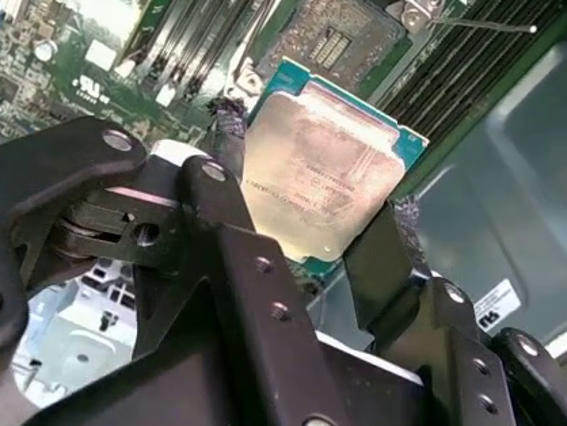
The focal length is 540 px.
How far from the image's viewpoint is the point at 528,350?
113 mm

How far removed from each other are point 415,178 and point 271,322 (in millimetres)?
251

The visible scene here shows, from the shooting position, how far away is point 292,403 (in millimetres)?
64

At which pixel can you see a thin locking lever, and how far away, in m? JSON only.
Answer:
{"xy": [498, 23], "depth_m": 0.264}

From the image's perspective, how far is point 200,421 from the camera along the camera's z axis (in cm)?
6.4

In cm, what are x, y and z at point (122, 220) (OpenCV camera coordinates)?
(-3.0, 0.1, 10.0)

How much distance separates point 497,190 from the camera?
25.7 cm

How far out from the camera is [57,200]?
84 millimetres

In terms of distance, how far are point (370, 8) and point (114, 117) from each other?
0.479ft

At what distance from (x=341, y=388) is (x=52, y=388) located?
0.267m

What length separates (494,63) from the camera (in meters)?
0.274

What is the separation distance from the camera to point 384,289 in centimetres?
13.5

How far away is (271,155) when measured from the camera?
140 millimetres

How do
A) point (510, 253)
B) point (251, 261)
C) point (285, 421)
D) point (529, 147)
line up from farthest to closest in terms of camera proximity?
point (529, 147) > point (510, 253) > point (251, 261) > point (285, 421)

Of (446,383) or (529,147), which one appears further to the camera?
(529,147)

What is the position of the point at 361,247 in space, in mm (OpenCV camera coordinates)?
(22, 10, 152)

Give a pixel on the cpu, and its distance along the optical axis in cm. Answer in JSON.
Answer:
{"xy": [324, 170], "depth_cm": 14.2}

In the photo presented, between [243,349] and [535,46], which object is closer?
[243,349]

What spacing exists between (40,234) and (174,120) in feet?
0.709
